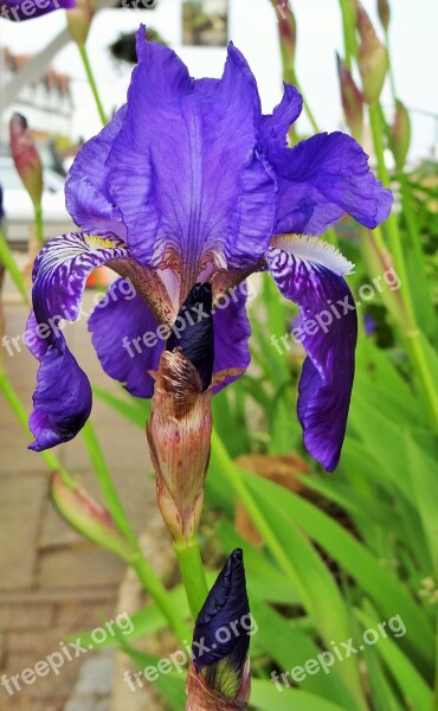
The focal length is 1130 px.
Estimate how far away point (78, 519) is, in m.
0.49
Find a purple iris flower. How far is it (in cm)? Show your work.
Location: (199, 232)
Edges: (39, 449), (298, 94)
Size in the image = √((298 - 39)² + (449 - 94)²) = 439 px
True size ≈ 13.4 cm
Depth = focal length · true size / size in the image = 1130 · 13.4 / 439 = 34.5 cm
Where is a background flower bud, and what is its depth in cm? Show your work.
Location: (26, 158)
Edges: (15, 113), (39, 205)
Size in the image = √((39 - 15)² + (205 - 113)²) = 95 px
True size ≈ 4.6 cm
Depth = focal length · true size / size in the image = 1130 · 4.6 / 95 = 54.7 cm
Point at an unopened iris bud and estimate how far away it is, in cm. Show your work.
Location: (221, 644)
Edges: (213, 710), (234, 550)
Size in the image = √((234 - 213)² + (710 - 550)²) = 161 px
True size ≈ 4.6 cm
Depth = focal length · true size / size in the image = 1130 · 4.6 / 161 = 32.3 cm
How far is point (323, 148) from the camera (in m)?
0.34
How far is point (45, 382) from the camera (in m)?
0.33
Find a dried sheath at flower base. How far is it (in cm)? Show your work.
Location: (185, 414)
Edges: (175, 539), (197, 283)
Size in the image = √((197 - 175)² + (539 - 283)²) = 257 px
True size ≈ 7.6 cm
Depth = focal length · true size / size in the image = 1130 · 7.6 / 257 = 33.4 cm
